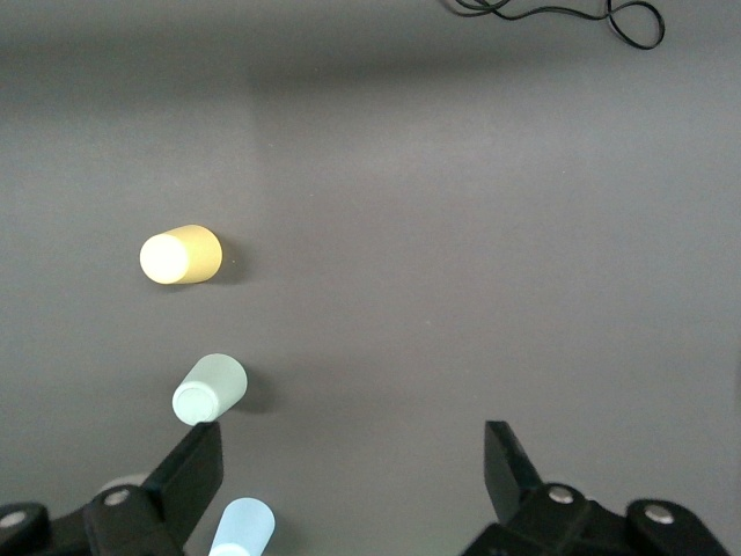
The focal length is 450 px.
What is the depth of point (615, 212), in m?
0.584
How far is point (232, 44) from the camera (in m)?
0.555
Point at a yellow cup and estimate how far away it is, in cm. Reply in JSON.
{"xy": [181, 255], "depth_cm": 50.7}
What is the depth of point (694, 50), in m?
0.558
